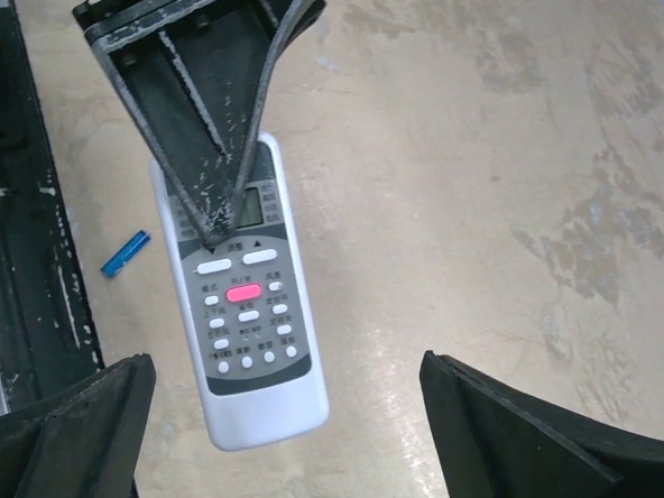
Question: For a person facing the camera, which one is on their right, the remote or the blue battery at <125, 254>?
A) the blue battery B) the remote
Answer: A)

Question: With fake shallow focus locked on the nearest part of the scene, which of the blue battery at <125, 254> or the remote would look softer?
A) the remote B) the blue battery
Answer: B)

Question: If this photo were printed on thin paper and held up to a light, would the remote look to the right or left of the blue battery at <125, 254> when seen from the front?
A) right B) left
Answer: A)

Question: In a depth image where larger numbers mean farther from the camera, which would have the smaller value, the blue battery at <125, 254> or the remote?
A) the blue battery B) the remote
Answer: B)

